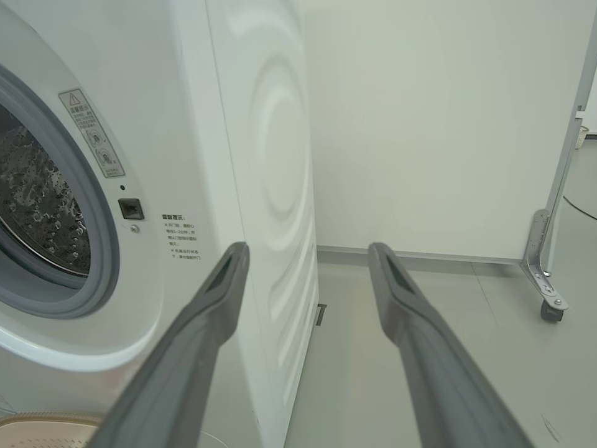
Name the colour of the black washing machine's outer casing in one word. White.
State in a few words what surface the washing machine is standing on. A smooth grey floor.
Is it the case that the cream basket at (23, 430) lies farther from the camera than the caster at (550, 312)? Format: JSON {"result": false}
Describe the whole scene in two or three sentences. A white front-loading washing machine stands on the left with its metal drum visible, and part of a cream basket shows below it. Behind it is a pale partition panel on a metal frame with a wheeled foot. Two grey gripper fingers reach in from the bottom of the view.
I'd like the distance from the camera to the washing machine at (247, 124). In centimeters, please. Round it. Format: JSON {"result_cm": 33}
Please tell me the depth of the white partition panel at (434, 124) as seen from the camera. In centimeters, please. Round it. Format: JSON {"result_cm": 79}
